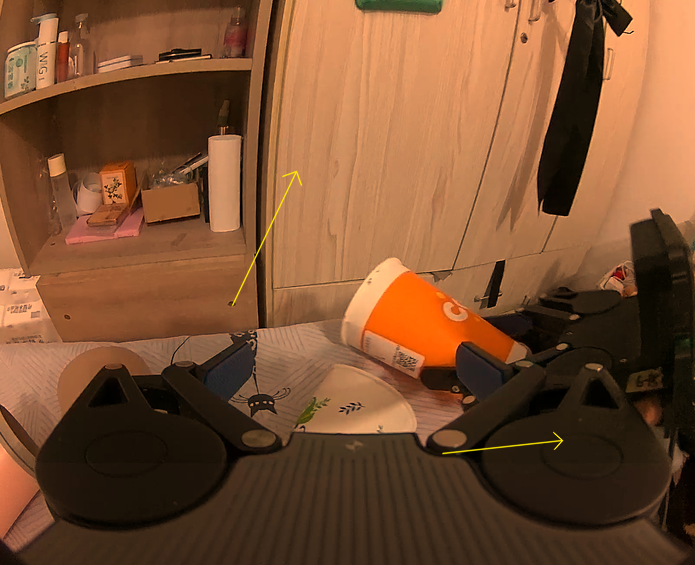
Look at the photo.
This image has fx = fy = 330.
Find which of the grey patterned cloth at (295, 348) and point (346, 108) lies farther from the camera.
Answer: Point (346, 108).
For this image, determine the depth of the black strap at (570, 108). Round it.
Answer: 41 cm.
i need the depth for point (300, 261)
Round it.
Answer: 54 cm.
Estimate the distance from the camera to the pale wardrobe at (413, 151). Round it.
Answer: 48 cm.
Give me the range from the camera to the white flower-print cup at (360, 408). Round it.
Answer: 17 cm.
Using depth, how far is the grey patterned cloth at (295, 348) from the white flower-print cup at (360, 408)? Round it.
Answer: 12 cm.
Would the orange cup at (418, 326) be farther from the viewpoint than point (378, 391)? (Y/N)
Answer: Y.
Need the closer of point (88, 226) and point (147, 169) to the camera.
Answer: Point (88, 226).
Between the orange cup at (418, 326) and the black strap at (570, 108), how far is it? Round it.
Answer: 51 cm.
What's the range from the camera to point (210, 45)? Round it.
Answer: 51 cm.
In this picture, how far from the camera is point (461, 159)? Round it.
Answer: 52 cm.
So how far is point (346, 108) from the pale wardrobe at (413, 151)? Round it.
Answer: 14 cm.
